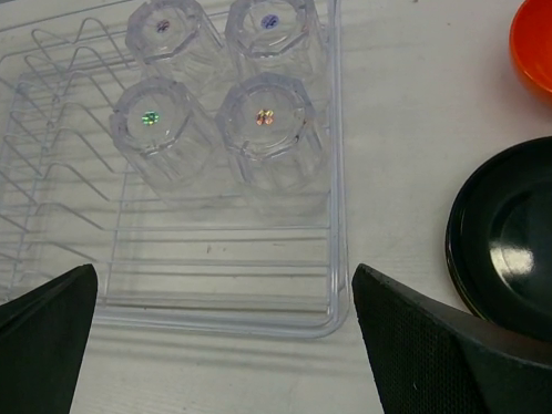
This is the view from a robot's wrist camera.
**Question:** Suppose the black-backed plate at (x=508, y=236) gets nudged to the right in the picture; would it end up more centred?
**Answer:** No

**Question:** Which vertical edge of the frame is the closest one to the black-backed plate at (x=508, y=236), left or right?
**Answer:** Right

